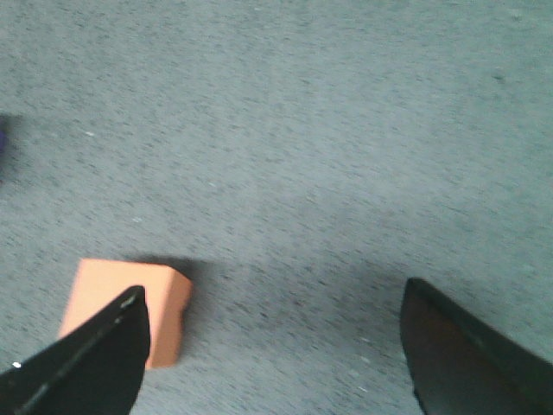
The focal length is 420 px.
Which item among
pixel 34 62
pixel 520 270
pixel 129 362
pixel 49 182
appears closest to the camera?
pixel 129 362

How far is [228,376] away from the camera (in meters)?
0.304

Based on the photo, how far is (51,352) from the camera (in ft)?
0.266

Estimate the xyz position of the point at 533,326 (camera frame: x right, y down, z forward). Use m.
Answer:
(0.190, 0.094, 0.314)

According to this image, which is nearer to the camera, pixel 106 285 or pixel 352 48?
pixel 106 285

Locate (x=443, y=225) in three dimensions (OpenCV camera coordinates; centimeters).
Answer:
(13.6, 2.2, 34.3)

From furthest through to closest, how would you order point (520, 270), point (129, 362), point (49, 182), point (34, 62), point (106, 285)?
point (34, 62)
point (49, 182)
point (520, 270)
point (106, 285)
point (129, 362)

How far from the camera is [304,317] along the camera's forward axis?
31.8 centimetres

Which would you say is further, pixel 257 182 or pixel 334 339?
pixel 257 182

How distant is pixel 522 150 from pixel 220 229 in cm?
26.3

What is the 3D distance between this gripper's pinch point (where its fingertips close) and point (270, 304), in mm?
211

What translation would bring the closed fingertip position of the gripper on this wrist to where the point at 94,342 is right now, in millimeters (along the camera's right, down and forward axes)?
(-38, -4, -33)

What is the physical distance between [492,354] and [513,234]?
11.88 inches

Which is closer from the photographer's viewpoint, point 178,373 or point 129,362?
point 129,362

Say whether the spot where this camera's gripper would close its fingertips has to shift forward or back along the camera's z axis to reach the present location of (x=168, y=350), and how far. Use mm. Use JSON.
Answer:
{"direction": "forward", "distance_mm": 168}

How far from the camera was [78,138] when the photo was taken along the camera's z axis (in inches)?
14.76

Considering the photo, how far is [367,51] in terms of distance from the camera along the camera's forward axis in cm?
40.4

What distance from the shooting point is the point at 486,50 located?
1.319ft

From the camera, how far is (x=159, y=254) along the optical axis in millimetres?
337

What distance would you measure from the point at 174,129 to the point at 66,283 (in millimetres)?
153

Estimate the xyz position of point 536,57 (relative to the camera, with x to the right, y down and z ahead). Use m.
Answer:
(0.244, -0.130, 0.399)

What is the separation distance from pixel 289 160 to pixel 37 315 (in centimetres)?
23.0

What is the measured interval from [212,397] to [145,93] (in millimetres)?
262

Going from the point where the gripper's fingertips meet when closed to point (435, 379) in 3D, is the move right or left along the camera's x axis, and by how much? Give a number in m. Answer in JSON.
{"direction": "right", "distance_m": 0.033}

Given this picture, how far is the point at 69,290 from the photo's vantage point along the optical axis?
32.8 centimetres

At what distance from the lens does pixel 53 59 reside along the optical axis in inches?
15.93

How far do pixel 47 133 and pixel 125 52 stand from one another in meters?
0.105
